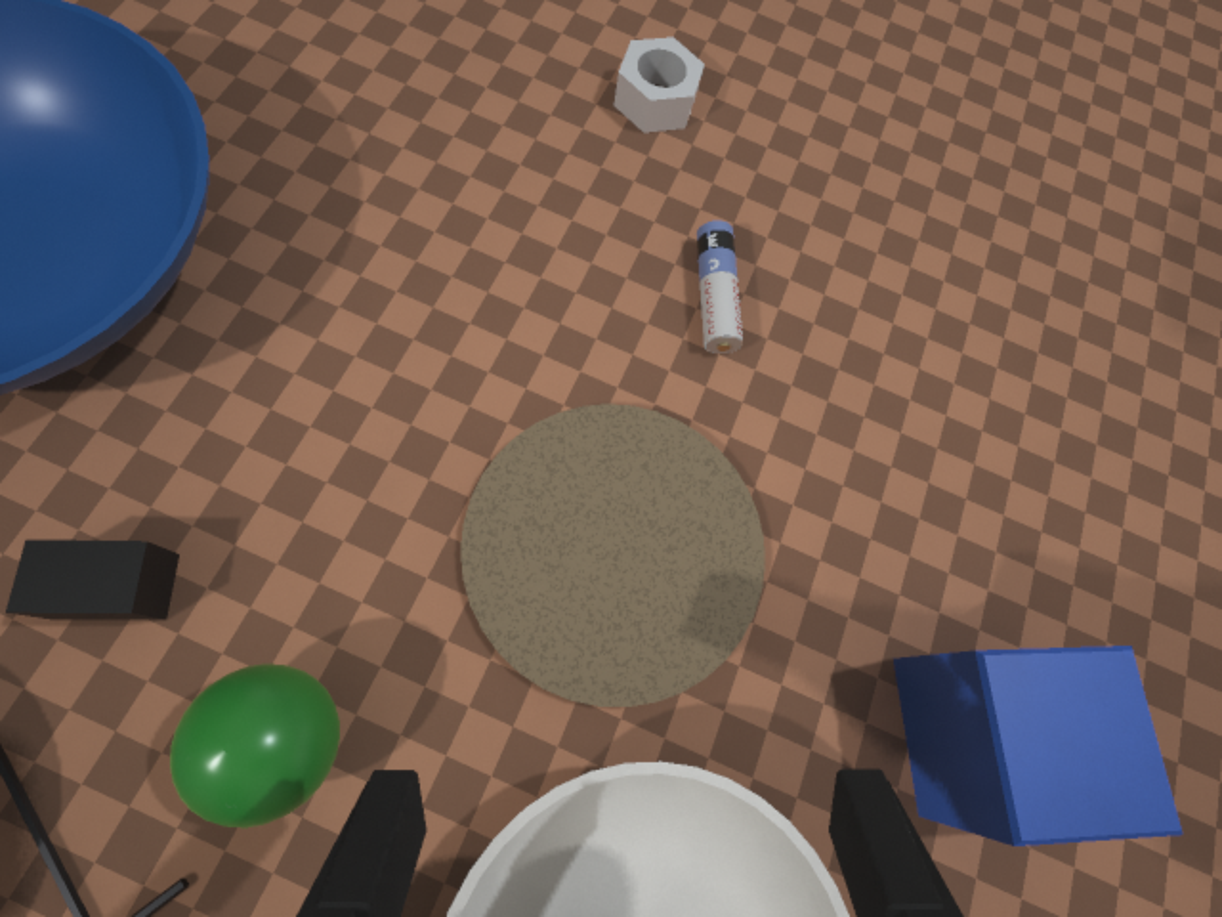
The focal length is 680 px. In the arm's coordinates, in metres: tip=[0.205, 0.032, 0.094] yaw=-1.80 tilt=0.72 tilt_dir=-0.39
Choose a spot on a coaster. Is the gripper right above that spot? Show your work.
Coaster: at (613, 554)
Where the gripper would land if lowered vertically: (587, 757)
Error right in the picture ≈ 0.008 m
Error up in the picture ≈ 0.061 m
Picture right, in the arm's axes = (cos(yaw), sin(yaw)) = (cos(-1.80), sin(-1.80)) = (-0.227, -0.974)
Picture up, in the arm's axes = (-sin(yaw), cos(yaw)) = (0.974, -0.227)
Move = error right · picture right + error up · picture up = 0.008 · (-0.227, -0.974) + 0.061 · (0.974, -0.227) = (0.058, -0.022) m
Goal = tip + move = (0.205, 0.032) + (0.058, -0.022) = (0.263, 0.010) m
Length of the move = √(0.058² + (-0.022)²) = 0.062 m
Lined up (within 0.02 m)? 0.062 ≥ 0.02, so no
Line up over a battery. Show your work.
Battery: at (718, 287)
Where the gripper would land if lowered vertically: (587, 757)
Error right in the picture ≈ 0.047 m
Error up in the picture ≈ 0.159 m
Picture right, in the arm's axes = (cos(yaw), sin(yaw)) = (cos(-1.80), sin(-1.80)) = (-0.227, -0.974)
Picture up, in the arm's axes = (-sin(yaw), cos(yaw)) = (0.974, -0.227)
Move = error right · picture right + error up · picture up = 0.047 · (-0.227, -0.974) + 0.159 · (0.974, -0.227) = (0.144, -0.082) m
Goal = tip + move = (0.205, 0.032) + (0.144, -0.082) = (0.349, -0.050) m
Length of the move = √(0.144² + (-0.082)²) = 0.166 m
Lined up already (within 0.02 m)? 0.166 ≥ 0.02, so no
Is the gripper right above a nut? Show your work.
Nut: at (663, 71)
Where the gripper would land if lowered vertically: (587, 757)
Error right in the picture ≈ 0.032 m
Error up in the picture ≈ 0.269 m
Picture right, in the arm's axes = (cos(yaw), sin(yaw)) = (cos(-1.80), sin(-1.80)) = (-0.227, -0.974)
Picture up, in the arm's axes = (-sin(yaw), cos(yaw)) = (0.974, -0.227)
Move = error right · picture right + error up · picture up = 0.032 · (-0.227, -0.974) + 0.269 · (0.974, -0.227) = (0.255, -0.092) m
Goal = tip + move = (0.205, 0.032) + (0.255, -0.092) = (0.460, -0.060) m
Length of the move = √(0.255² + (-0.092)²) = 0.271 m
Lined up (within 0.02 m)? 0.271 ≥ 0.02, so no
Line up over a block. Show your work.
Block: at (1035, 746)
Where the gripper would land if lowered vertically: (587, 757)
Error right in the picture ≈ 0.113 m
Error up in the picture ≈ 0.005 m
Picture right, in the arm's axes = (cos(yaw), sin(yaw)) = (cos(-1.80), sin(-1.80)) = (-0.227, -0.974)
Picture up, in the arm's axes = (-sin(yaw), cos(yaw)) = (0.974, -0.227)
Move = error right · picture right + error up · picture up = 0.113 · (-0.227, -0.974) + 0.005 · (0.974, -0.227) = (-0.021, -0.111) m
Goal = tip + move = (0.205, 0.032) + (-0.021, -0.111) = (0.184, -0.079) m
Length of the move = √((-0.021)² + (-0.111)²) = 0.113 m
Lined up already (within 0.02 m)? 0.113 ≥ 0.02, so no
